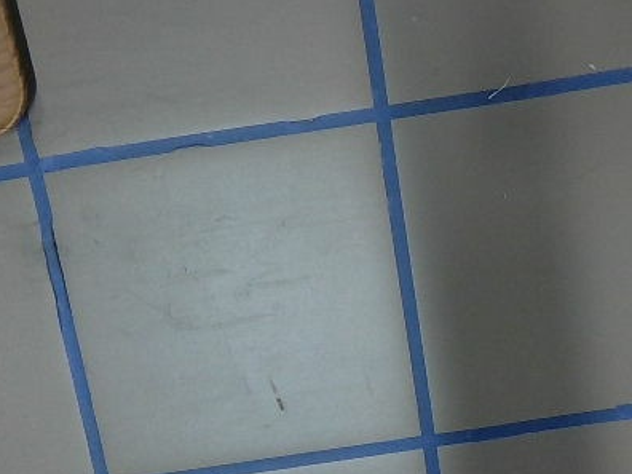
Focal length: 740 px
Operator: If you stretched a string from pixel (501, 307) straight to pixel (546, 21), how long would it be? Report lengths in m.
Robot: They're about 0.197 m apart.
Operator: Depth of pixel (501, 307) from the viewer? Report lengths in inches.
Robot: 20.2 in, roughly.
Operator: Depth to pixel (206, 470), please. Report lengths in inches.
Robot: Somewhere near 21.7 in.
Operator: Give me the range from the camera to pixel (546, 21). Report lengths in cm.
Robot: 47.5 cm from the camera.
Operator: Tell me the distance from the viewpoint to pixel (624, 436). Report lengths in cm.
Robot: 52.1 cm, roughly.
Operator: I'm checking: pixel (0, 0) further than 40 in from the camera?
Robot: no
